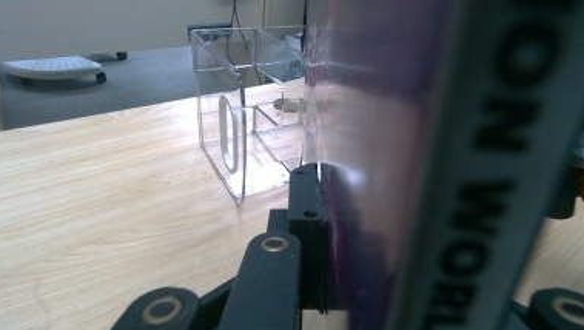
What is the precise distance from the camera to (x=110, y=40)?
1.335m

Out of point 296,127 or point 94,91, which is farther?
point 94,91

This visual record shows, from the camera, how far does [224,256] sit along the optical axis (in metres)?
0.303

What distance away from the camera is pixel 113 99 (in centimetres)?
165.7

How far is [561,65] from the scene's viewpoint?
29mm

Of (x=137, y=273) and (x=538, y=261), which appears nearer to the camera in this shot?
(x=137, y=273)

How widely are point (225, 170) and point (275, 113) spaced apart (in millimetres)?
159

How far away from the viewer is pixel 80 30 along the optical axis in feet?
4.142

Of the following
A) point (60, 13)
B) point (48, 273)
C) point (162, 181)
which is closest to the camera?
point (48, 273)

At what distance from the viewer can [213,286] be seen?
278 mm

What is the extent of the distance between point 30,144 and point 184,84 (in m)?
1.570

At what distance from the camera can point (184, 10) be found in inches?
55.77

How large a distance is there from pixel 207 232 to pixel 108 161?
0.165 m

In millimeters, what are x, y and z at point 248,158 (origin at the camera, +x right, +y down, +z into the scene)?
(-55, -9, 428)

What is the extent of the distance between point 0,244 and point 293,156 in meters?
0.306

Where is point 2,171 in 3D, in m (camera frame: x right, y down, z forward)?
(-0.308, 0.007, 0.358)

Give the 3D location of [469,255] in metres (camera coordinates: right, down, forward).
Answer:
(0.020, 0.010, 0.037)

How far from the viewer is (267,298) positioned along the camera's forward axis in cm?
6.1

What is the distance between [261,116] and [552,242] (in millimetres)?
403

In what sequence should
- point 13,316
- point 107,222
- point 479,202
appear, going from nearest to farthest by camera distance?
point 479,202
point 13,316
point 107,222

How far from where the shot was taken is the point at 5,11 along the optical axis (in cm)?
112.2

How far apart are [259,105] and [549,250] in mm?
416

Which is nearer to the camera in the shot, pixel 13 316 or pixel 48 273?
pixel 13 316
